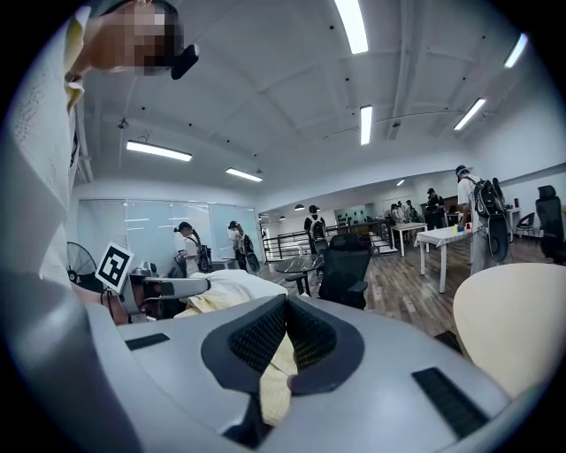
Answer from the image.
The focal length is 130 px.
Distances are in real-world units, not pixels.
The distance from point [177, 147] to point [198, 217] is 227 centimetres.
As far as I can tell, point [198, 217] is 399 centimetres from the camera.
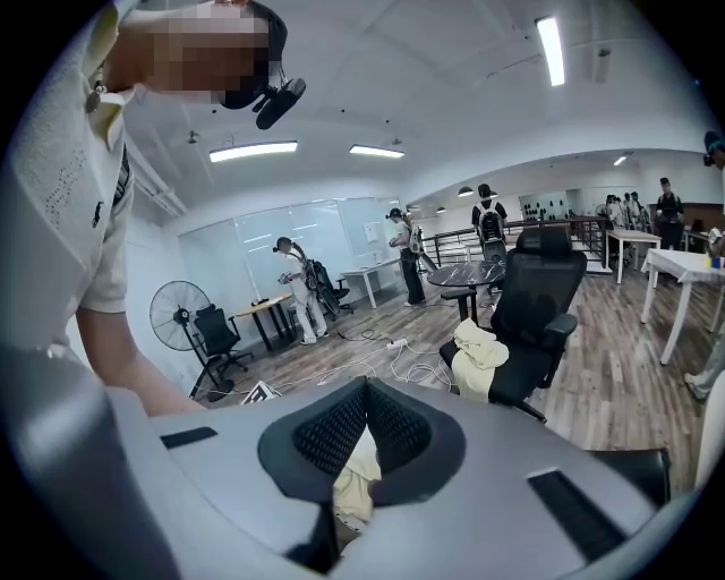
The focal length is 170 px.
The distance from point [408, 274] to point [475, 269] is 172 centimetres.
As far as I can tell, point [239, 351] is 317 centimetres from the camera.
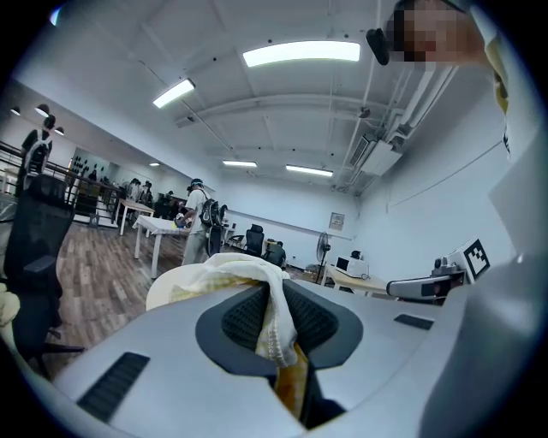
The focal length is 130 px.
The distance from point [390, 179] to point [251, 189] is 571 centimetres.
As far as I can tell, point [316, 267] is 480 centimetres from the camera.
